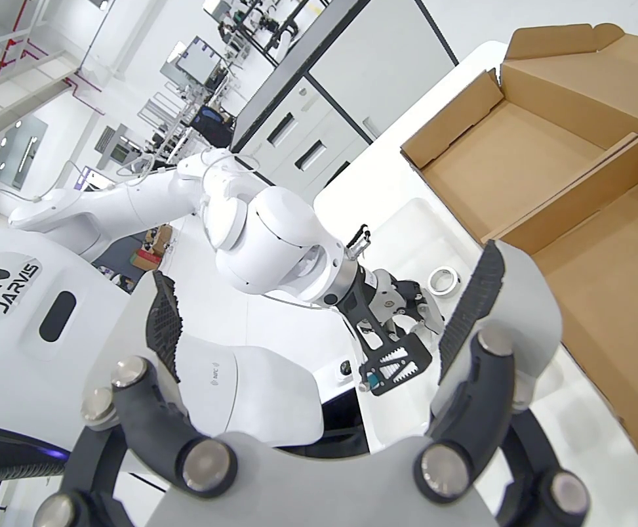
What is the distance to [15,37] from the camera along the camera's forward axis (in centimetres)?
443.8

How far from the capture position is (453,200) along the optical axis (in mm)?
547

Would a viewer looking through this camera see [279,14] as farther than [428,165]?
Yes

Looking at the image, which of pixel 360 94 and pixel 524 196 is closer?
pixel 524 196

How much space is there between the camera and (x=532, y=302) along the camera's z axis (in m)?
0.076

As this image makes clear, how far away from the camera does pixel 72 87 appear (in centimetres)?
500.1

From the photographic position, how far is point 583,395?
304mm

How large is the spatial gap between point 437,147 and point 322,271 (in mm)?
443

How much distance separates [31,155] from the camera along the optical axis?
5.104m

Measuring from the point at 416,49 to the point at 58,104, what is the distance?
21.318ft

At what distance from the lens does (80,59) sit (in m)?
4.986

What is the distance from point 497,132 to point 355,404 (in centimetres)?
78.4

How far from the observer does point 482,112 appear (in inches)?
22.83

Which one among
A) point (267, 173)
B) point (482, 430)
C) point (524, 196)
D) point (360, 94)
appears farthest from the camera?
point (267, 173)

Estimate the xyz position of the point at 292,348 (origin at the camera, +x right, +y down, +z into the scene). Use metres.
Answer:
(-0.196, 0.535, 1.984)

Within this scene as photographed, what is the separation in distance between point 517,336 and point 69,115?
278.16 inches

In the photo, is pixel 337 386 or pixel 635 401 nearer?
pixel 635 401

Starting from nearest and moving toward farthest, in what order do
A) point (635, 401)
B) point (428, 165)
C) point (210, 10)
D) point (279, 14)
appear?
point (635, 401)
point (428, 165)
point (279, 14)
point (210, 10)

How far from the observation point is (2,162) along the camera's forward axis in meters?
4.990

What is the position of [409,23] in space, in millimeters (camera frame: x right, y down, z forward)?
(258, -707, 875)

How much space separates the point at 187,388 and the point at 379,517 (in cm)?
47.1

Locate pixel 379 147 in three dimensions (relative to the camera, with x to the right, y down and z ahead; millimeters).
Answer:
(148, -309, 825)

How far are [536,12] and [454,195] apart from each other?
195.2cm
